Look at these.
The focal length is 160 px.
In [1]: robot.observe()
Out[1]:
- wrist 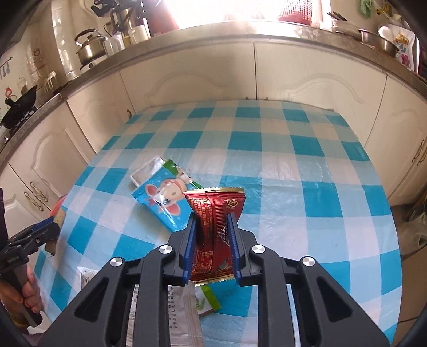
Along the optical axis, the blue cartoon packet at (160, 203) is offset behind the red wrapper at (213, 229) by 81mm.
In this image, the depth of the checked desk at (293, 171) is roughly 217mm.
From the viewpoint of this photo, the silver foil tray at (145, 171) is 242mm away.
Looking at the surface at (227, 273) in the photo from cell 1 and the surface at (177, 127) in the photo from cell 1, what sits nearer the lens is the surface at (227, 273) in the photo from cell 1.
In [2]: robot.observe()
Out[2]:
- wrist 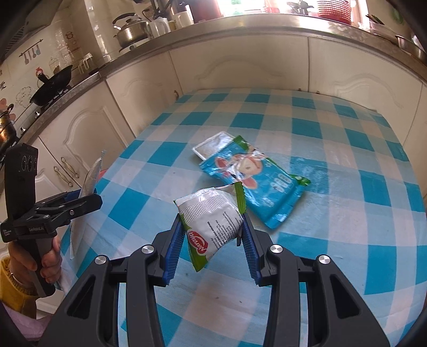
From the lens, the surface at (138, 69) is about 475mm away.
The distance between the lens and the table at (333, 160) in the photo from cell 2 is 191mm.
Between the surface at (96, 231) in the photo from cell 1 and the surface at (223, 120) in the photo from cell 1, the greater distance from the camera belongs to the surface at (223, 120) in the photo from cell 1.
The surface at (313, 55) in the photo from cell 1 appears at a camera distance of 255mm.
